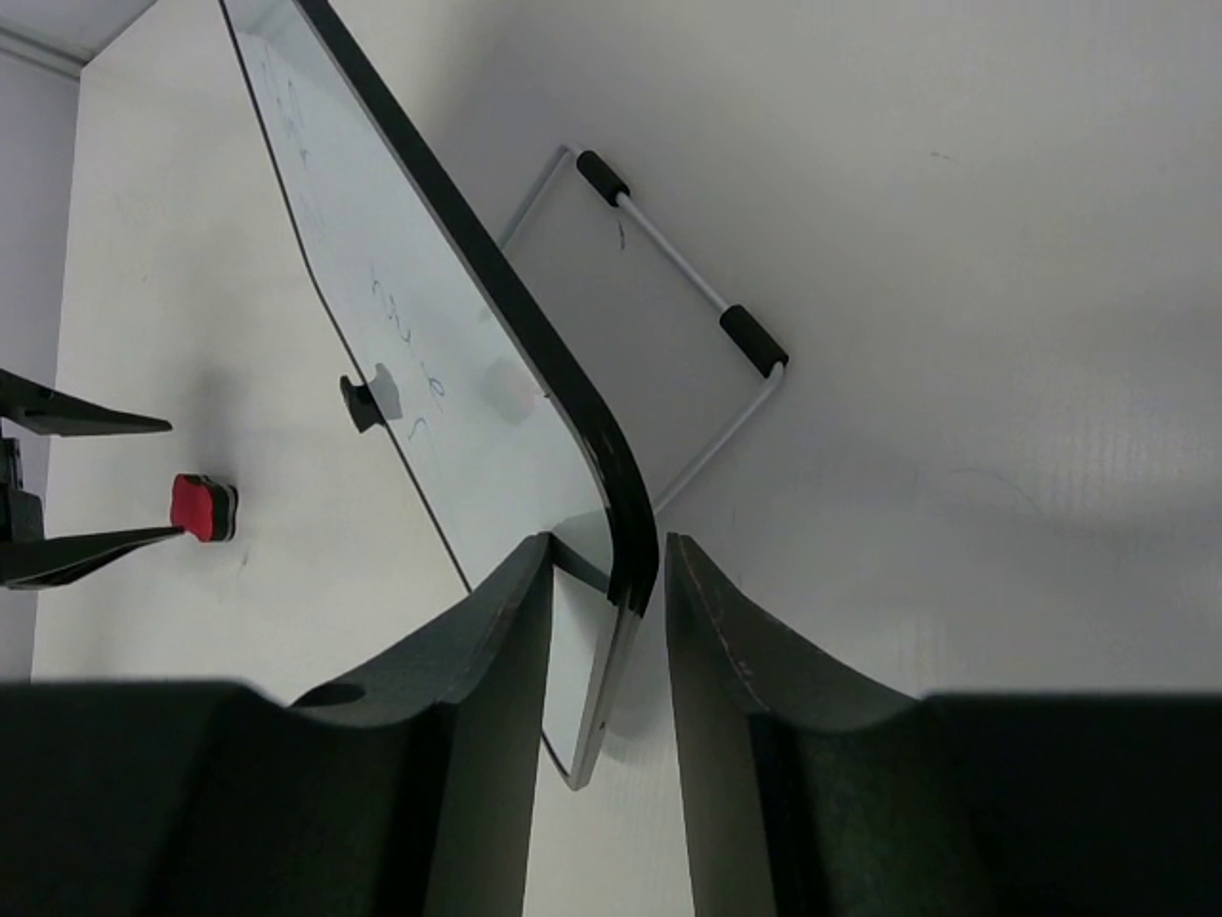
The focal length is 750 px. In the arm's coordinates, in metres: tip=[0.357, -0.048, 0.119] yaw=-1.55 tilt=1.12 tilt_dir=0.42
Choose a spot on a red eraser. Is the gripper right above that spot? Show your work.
Red eraser: at (201, 505)
Spot straight below the gripper: (827, 549)
Gap right in the picture ≈ -0.432 m
Gap up in the picture ≈ 0.027 m
Picture right, in the arm's axes = (cos(yaw), sin(yaw)) = (cos(-1.55), sin(-1.55)) = (0.021, -1.000)
Picture up, in the arm's axes = (-sin(yaw), cos(yaw)) = (1.000, 0.021)
Move = gap right × picture right + gap up × picture up = -0.432 × (0.021, -1.000) + 0.027 × (1.000, 0.021) = (0.018, 0.433) m
New position = tip + move = (0.357, -0.048) + (0.018, 0.433) = (0.375, 0.385) m
Length of the move = √(0.018² + 0.433²) = 0.433 m
Lined up (within 0.02 m)? 0.433 ≥ 0.02, so no
